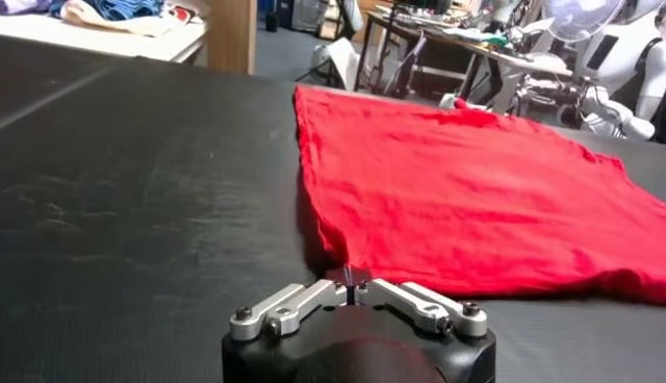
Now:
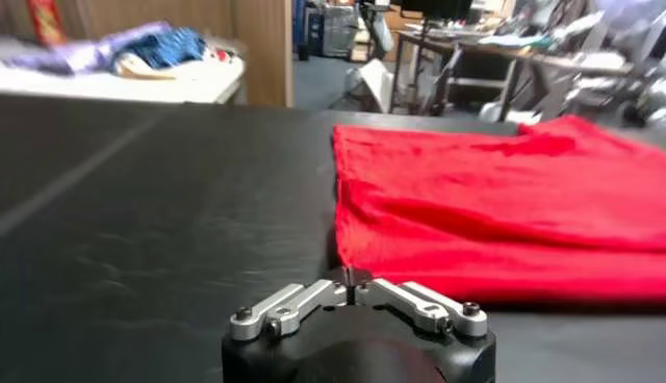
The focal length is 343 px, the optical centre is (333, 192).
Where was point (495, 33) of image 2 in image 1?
[460, 26]
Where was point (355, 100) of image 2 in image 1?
[320, 77]
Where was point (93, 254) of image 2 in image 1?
[35, 195]
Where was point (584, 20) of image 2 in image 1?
[538, 23]
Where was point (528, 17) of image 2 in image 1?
[491, 13]
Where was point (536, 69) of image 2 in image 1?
[493, 65]
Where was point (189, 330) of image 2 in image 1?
[136, 267]
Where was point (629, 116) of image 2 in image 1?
[567, 118]
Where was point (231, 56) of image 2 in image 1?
[192, 16]
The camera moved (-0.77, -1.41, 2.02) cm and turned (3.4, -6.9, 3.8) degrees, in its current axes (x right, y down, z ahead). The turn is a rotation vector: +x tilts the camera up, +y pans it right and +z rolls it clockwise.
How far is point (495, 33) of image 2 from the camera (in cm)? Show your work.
Same point in image 1: (460, 26)
Lens distortion: small
With the camera's turn undone = (460, 26) rotated by (-3.4, 6.9, -3.8) degrees = (494, 33)
Shift in x = 494 − 495 = -1 px, too small to triangulate
Depth ≈ 273.1 cm
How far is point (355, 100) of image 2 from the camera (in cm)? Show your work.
Same point in image 1: (320, 77)
Lens distortion: small
With the camera's turn undone = (320, 77) rotated by (-3.4, 6.9, -3.8) degrees = (354, 99)
Shift in x = 354 − 355 = -1 px, too small to triangulate
Depth ≈ 353.8 cm
